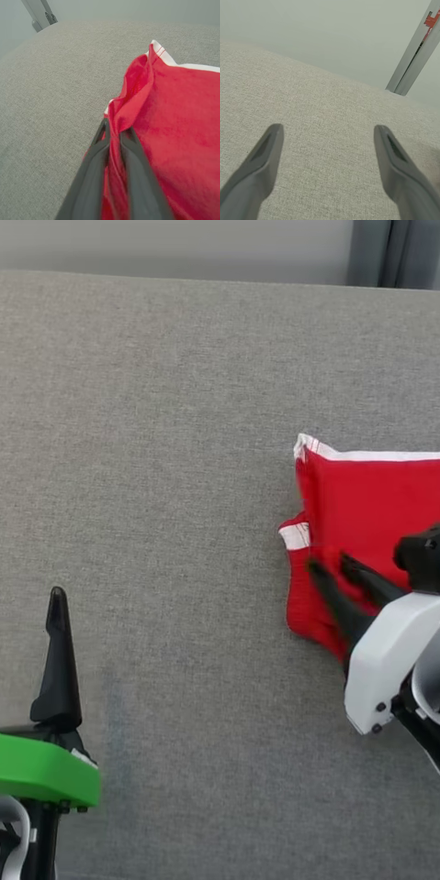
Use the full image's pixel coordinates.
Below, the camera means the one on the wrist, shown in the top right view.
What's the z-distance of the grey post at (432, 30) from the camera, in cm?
approximately 65.3 cm
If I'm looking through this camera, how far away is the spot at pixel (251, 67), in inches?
approximately 14.0 in
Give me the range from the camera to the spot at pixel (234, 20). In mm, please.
approximately 708 mm
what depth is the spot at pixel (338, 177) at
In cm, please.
approximately 22.6 cm
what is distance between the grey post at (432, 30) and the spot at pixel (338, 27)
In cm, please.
approximately 27.0 cm
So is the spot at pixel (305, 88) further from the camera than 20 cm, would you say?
yes
